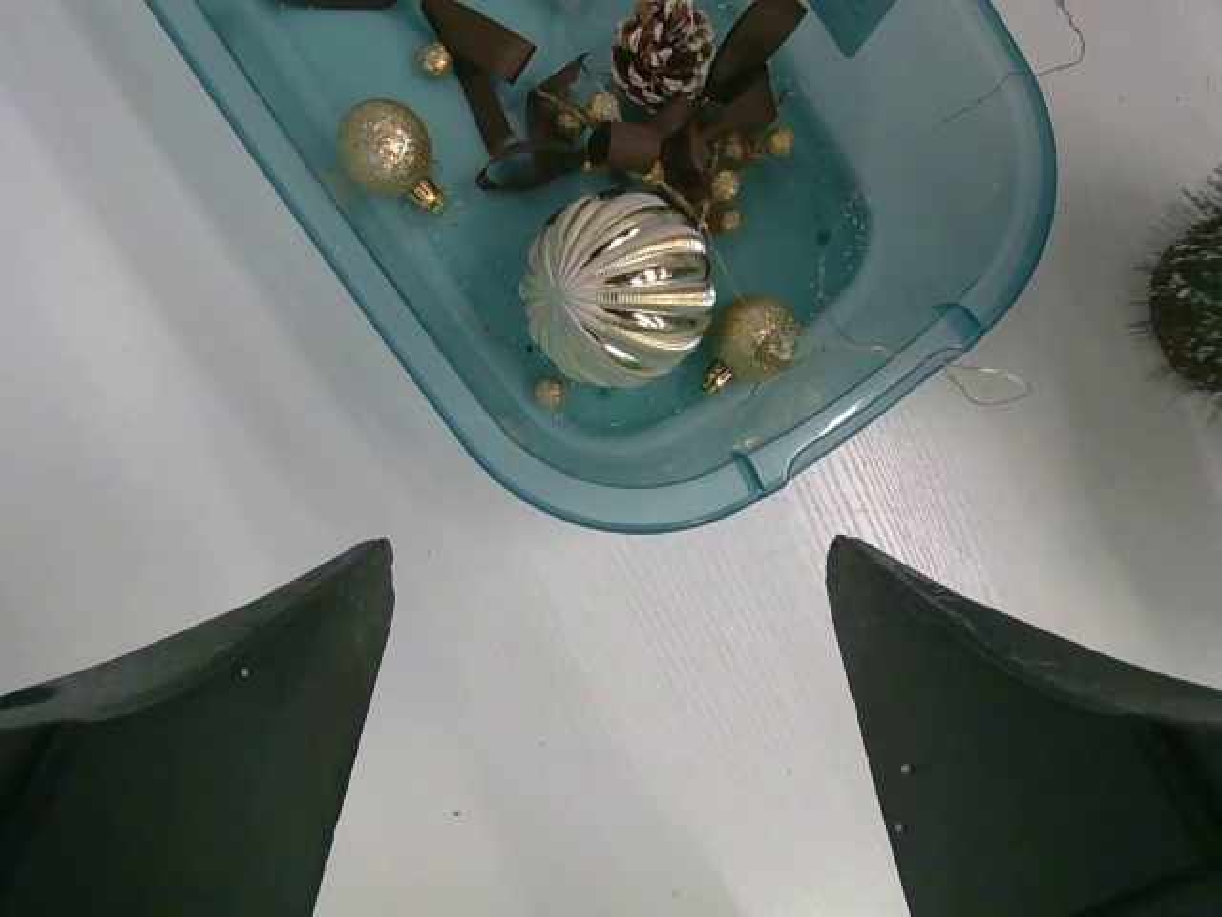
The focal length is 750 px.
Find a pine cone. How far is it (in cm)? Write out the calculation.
Pixel: (663, 52)
Edge pixels: (613, 54), (713, 54)
Apparent span = 713 - 613 = 100 px
Real span ≈ 4.2 cm
Distance from the camera = focal length × real span / apparent span = 750 × 4.2 / 100 = 31.5 cm
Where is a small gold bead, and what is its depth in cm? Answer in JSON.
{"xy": [434, 56], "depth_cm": 32.1}
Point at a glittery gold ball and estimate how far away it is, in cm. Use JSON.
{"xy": [548, 390], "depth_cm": 32.6}
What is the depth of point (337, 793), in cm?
12.0
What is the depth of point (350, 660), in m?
0.125
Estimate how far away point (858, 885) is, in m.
0.350
